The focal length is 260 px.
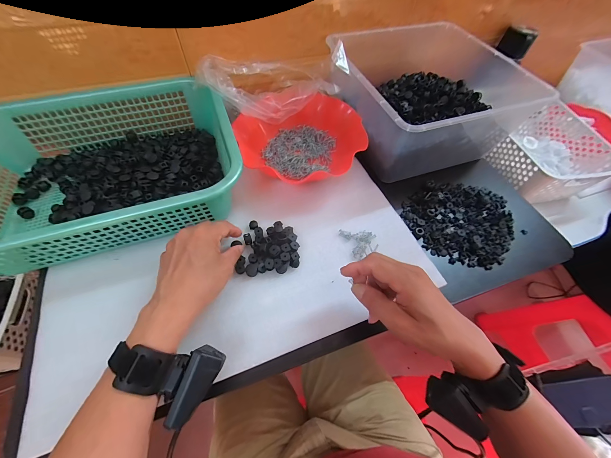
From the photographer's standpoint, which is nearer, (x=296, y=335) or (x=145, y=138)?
(x=296, y=335)

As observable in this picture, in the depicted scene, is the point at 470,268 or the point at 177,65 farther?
the point at 177,65

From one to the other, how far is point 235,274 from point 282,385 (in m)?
0.30

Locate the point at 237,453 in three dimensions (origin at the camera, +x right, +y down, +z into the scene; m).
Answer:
(-0.106, 0.348, 0.398)

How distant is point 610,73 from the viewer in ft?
2.27

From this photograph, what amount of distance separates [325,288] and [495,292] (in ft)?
4.15

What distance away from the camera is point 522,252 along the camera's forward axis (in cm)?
41.0

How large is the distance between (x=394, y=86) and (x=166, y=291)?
1.886ft

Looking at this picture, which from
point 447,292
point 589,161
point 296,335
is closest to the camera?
point 296,335

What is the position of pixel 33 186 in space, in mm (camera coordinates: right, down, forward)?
(-447, -70, 422)

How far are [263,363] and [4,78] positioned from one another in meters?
0.58

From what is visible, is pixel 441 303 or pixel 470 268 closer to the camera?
pixel 441 303

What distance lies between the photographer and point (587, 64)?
2.357ft

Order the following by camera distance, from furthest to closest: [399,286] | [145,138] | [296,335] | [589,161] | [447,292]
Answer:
[589,161], [145,138], [447,292], [296,335], [399,286]

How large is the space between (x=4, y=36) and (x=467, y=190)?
0.76m

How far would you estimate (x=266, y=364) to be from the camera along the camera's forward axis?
31.2 cm

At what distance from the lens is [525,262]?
0.40 metres

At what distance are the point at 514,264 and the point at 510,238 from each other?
0.06m

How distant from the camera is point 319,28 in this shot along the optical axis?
483 mm

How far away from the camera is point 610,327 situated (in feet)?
2.35

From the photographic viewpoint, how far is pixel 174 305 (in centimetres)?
25.8

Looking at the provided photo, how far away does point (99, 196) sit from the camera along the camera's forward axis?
0.38 meters

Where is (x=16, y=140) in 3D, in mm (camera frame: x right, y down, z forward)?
(-477, -147, 423)
